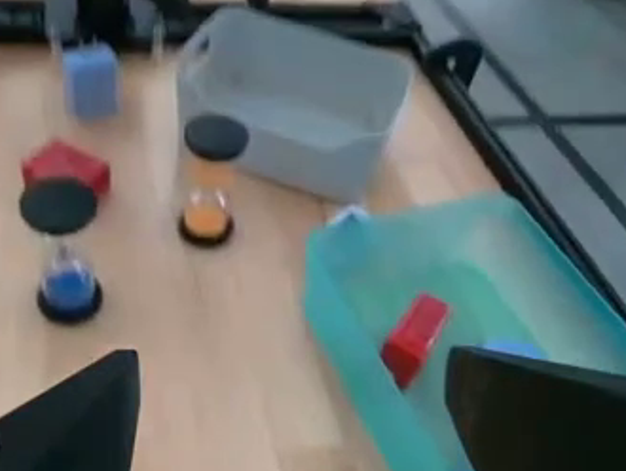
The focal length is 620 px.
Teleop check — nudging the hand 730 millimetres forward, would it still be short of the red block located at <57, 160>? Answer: nope
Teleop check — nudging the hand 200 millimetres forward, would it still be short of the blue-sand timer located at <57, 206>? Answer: yep
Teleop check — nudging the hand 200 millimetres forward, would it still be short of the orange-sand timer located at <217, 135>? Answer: yep
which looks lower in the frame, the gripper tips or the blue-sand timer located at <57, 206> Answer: the gripper tips
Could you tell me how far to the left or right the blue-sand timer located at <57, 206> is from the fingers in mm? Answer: left 123 millimetres
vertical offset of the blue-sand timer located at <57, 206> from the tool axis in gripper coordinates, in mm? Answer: down 38 millimetres
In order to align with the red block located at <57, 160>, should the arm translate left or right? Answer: left
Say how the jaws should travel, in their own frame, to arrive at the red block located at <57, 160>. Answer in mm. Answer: left 163 millimetres, then down 36 millimetres, then forward 410 millimetres
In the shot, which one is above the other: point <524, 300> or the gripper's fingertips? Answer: point <524, 300>
